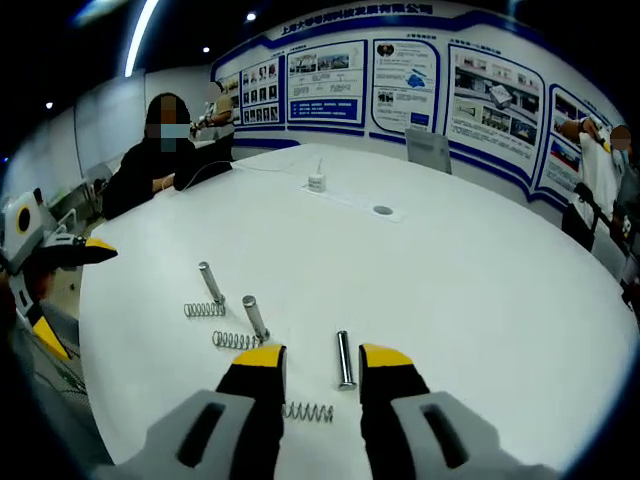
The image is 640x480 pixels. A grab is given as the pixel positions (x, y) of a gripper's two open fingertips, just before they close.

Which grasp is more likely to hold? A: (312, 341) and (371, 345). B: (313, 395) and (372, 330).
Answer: A

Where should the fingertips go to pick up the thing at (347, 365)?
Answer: [[327, 361], [362, 360]]

